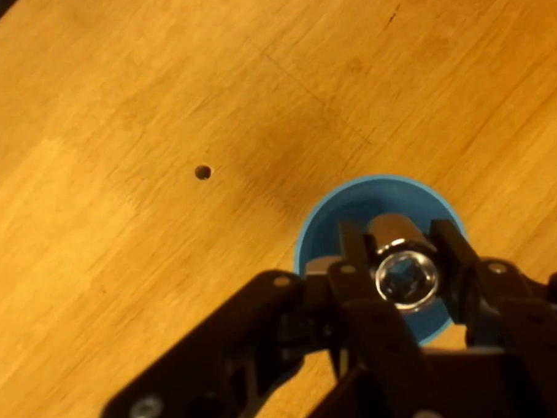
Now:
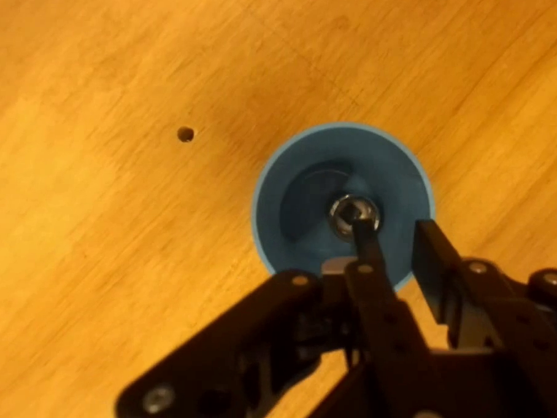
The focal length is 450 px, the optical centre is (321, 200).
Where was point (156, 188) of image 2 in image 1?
[173, 225]
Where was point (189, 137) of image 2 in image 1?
[207, 175]
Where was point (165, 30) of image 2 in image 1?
[185, 72]
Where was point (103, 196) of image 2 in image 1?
[122, 233]
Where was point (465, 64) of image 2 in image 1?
[474, 104]
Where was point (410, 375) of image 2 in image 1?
on the gripper
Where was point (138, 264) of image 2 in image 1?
[155, 299]
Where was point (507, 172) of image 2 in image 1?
[516, 208]
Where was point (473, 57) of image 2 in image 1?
[481, 97]
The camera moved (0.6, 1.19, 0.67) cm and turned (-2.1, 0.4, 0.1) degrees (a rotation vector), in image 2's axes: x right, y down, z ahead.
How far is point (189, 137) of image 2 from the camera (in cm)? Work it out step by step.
In image 1: (207, 175)
Lens distortion: small
With the camera's turn undone = (207, 175) rotated by (2.1, -0.4, -0.1) degrees = (203, 159)
Disparity in y = 159 - 137 = 22 px
Pixels from centre = 159 - 200 = -41 px
Depth = (focal length × move down - pixels from centre × move ahead) / disparity = (450 × 1.19 - (-41) × 0.67) / 22 = (535.5 - (-27.47)) / 22 = 562.97 / 22 = 25.6 cm
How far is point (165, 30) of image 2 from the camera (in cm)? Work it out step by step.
In image 1: (185, 72)
Lens distortion: small
With the camera's turn undone = (185, 72) rotated by (2.1, -0.4, -0.1) degrees = (180, 54)
Disparity in y = 54 - 30 = 24 px
Pixels from centre = 54 - 200 = -146 px
Depth = (focal length × move down - pixels from centre × move ahead) / disparity = (450 × 1.19 - (-146) × 0.67) / 24 = (535.5 - (-97.82)) / 24 = 633.32 / 24 = 26.4 cm
